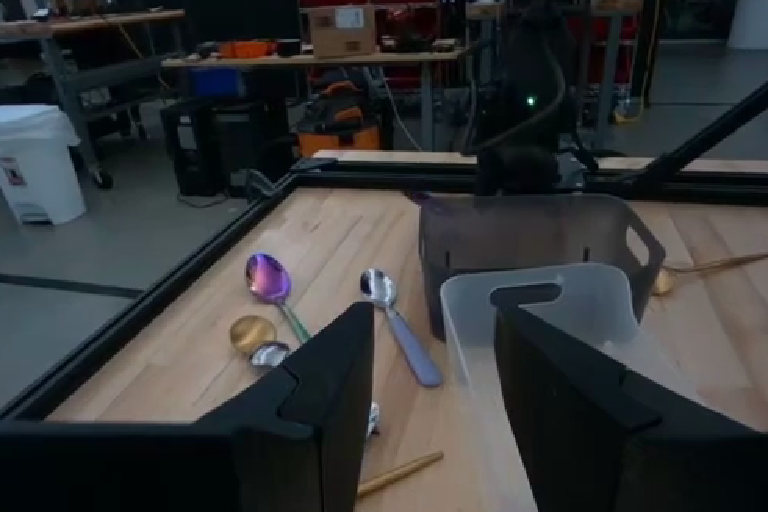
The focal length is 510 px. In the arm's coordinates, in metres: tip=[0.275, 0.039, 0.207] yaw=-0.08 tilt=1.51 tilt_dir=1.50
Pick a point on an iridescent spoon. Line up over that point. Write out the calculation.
Iridescent spoon: at (266, 277)
Spot straight below the gripper: below the image
Error right in the image ≈ -0.150 m
Error up in the image ≈ 0.360 m
Image right, in the arm's axes = (cos(yaw), sin(yaw)) = (cos(-0.08), sin(-0.08)) = (0.997, -0.080)
Image up, in the arm's axes = (-sin(yaw), cos(yaw)) = (0.080, 0.997)
Move = error right × image right + error up × image up = -0.150 × (0.997, -0.080) + 0.360 × (0.080, 0.997) = (-0.121, 0.371) m
Goal = tip + move = (0.275, 0.039) + (-0.121, 0.371) = (0.154, 0.410) m
Length of the move = √((-0.121)² + 0.371²) = 0.390 m
Lined up before the move (within 0.02 m)? 0.390 ≥ 0.02, so no
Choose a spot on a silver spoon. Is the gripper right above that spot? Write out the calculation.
Silver spoon: at (379, 287)
Spot straight below the gripper: below the image
Error right in the image ≈ -0.037 m
Error up in the image ≈ 0.348 m
Image right, in the arm's axes = (cos(yaw), sin(yaw)) = (cos(-0.08), sin(-0.08)) = (0.997, -0.080)
Image up, in the arm's axes = (-sin(yaw), cos(yaw)) = (0.080, 0.997)
Move = error right × image right + error up × image up = -0.037 × (0.997, -0.080) + 0.348 × (0.080, 0.997) = (-0.009, 0.350) m
Goal = tip + move = (0.275, 0.039) + (-0.009, 0.350) = (0.266, 0.389) m
Length of the move = √((-0.009)² + 0.350²) = 0.350 m
Lined up (within 0.02 m)? 0.350 ≥ 0.02, so no
